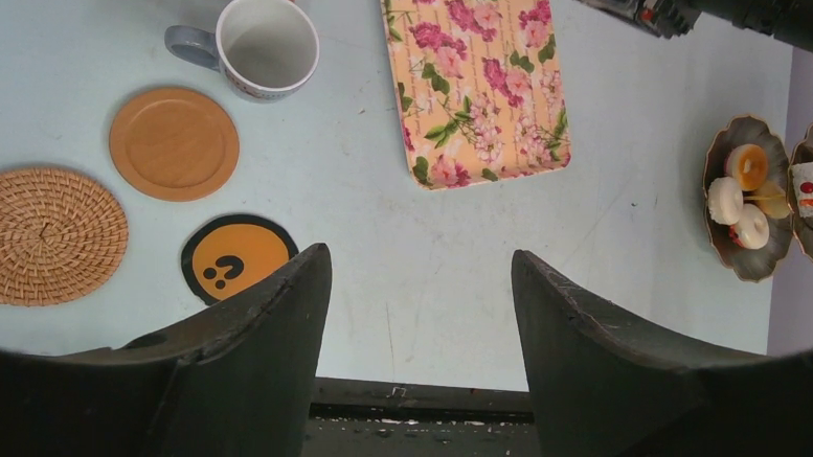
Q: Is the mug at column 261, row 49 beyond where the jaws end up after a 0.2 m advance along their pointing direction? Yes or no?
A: Yes
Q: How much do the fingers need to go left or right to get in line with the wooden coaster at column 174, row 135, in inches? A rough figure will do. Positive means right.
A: -8
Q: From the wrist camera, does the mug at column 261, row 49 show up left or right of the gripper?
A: left
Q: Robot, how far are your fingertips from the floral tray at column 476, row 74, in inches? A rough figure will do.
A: 15
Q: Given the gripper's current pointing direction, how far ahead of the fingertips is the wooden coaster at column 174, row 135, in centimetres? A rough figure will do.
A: 18
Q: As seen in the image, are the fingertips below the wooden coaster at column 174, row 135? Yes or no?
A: Yes
